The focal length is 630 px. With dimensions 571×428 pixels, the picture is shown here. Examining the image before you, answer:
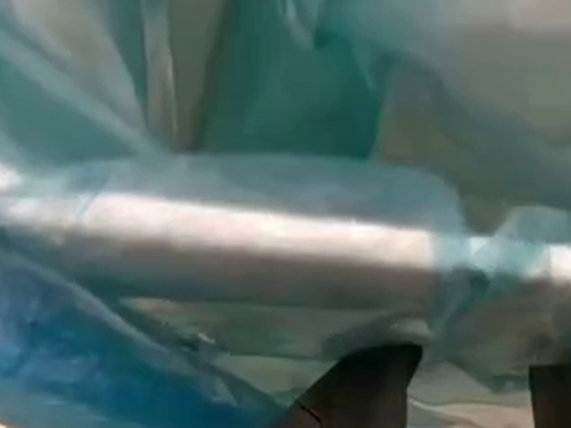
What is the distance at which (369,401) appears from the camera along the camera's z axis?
74mm

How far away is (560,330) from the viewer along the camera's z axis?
0.085 metres

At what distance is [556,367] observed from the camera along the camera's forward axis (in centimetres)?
8.4

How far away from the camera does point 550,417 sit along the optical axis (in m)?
0.084

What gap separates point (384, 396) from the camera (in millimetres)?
78

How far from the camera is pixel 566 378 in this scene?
7.9 centimetres
